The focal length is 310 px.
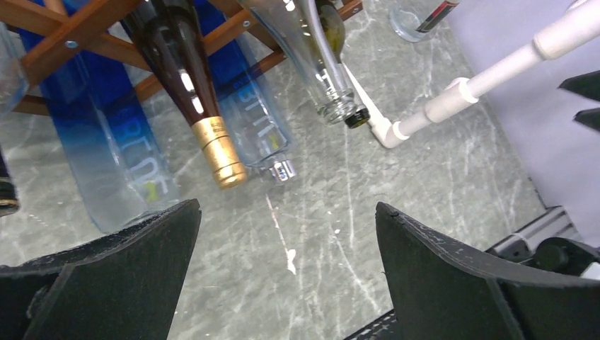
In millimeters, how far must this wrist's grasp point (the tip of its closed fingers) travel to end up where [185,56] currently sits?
198

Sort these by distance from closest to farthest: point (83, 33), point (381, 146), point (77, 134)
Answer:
point (83, 33) → point (77, 134) → point (381, 146)

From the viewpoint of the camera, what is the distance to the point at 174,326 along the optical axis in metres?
0.335

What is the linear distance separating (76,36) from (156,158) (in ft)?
0.417

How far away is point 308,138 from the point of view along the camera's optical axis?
48.1 centimetres

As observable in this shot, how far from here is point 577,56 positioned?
603 millimetres

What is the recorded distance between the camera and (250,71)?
410mm

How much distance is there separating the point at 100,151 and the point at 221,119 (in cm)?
11.4

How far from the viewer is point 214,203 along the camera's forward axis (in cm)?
39.4

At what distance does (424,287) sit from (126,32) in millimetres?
324

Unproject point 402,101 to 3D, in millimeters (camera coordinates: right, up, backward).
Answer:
(200, 137, -593)

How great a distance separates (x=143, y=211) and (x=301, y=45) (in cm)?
19.9

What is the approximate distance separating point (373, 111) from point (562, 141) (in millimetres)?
469

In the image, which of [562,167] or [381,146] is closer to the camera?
[381,146]

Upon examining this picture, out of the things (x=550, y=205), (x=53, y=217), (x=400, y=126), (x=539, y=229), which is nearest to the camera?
(x=53, y=217)

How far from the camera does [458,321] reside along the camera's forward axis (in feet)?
0.239

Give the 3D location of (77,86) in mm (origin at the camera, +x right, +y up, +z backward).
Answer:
(-216, 83, -295)

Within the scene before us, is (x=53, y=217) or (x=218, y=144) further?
(x=53, y=217)

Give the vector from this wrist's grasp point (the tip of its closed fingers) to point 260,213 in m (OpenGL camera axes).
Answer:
(-0.046, -0.039, -0.264)

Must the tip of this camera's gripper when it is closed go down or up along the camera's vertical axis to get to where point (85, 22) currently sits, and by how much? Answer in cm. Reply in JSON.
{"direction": "up", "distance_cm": 12.9}

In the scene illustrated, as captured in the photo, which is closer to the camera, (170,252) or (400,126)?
(170,252)

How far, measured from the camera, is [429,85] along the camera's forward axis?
2.107 feet

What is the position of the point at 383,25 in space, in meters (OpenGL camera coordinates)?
(0.179, 0.312, -0.645)

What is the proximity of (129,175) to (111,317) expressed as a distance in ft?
0.710

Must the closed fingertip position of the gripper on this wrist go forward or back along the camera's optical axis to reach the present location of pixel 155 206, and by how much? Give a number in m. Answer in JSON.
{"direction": "forward", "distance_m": 0.143}

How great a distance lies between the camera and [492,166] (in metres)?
0.639

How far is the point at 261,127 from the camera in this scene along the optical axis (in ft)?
1.292
